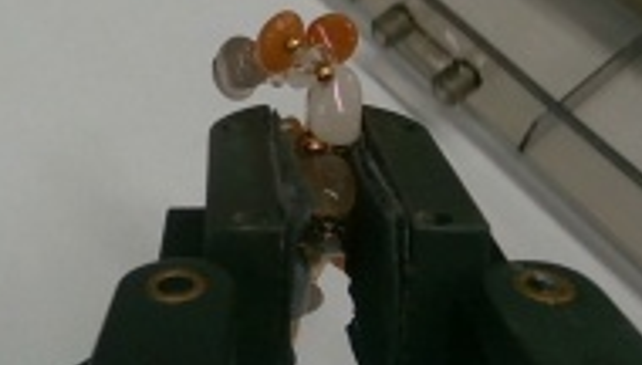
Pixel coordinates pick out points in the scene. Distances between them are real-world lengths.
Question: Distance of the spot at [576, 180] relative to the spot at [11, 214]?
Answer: I get 15.6 cm.

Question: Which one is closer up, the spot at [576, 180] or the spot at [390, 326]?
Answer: It looks like the spot at [390, 326] is nearer.

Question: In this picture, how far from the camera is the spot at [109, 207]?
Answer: Around 20.5 cm.

